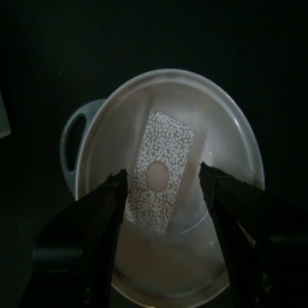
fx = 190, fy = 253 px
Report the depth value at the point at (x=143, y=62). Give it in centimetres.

16.0 centimetres.

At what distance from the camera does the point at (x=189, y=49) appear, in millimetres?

157 millimetres.

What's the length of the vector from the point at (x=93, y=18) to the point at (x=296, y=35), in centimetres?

16.7 centimetres.

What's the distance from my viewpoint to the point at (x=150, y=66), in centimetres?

16.0 centimetres.

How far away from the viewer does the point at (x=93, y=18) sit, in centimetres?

16.0 centimetres.

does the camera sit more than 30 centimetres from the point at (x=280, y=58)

No.

